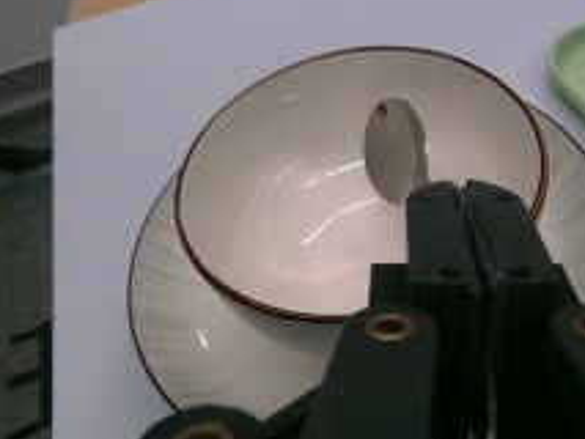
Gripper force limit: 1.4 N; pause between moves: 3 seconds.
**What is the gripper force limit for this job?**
1.4 N

**Estimate how far the bowl at (287, 190) lies from point (245, 102) in the physical scene. (Unit: meters)**
0.035 m

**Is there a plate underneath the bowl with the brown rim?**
Yes, the bowl is sitting on a plate.

**What's the front-to-back distance from point (569, 415) to point (245, 102), relative to the camera? (Unit: meters)**
0.156 m

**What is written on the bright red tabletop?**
The tabletop isn't red but a pale whitish lavender, and no writing can be seen on it.

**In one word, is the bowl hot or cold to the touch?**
Unknown.

